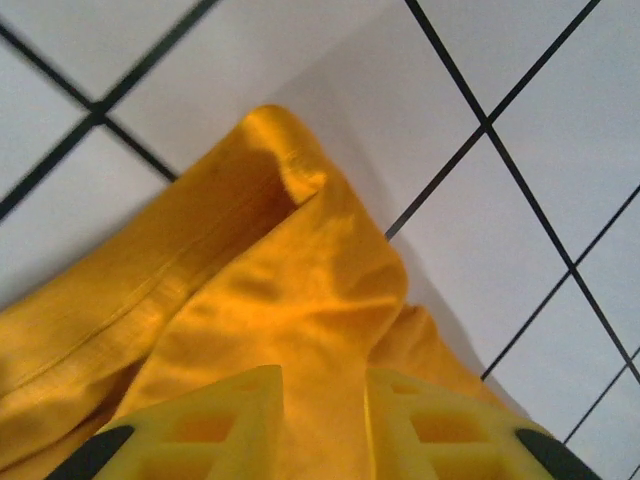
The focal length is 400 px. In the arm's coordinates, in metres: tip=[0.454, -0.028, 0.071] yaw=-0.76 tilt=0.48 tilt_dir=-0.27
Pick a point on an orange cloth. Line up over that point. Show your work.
Orange cloth: pixel (280, 290)
Spot straight below the gripper: (274, 323)
Error right in the image ≈ 0.002 m
Error up in the image ≈ 0.011 m
Image right, in the arm's axes = (cos(yaw), sin(yaw)) = (cos(-0.76), sin(-0.76)) = (0.725, -0.689)
Image up, in the arm's axes = (-sin(yaw), cos(yaw)) = (0.689, 0.725)
Move = error right · image right + error up · image up = 0.002 · (0.725, -0.689) + 0.011 · (0.689, 0.725) = (0.009, 0.007) m
Goal = tip + move = (0.454, -0.028) + (0.009, 0.007) = (0.463, -0.021) m
Length of the move = √(0.009² + 0.007²) = 0.011 m
Already lined up (within 0.02 m)? 0.011 < 0.02, so yes
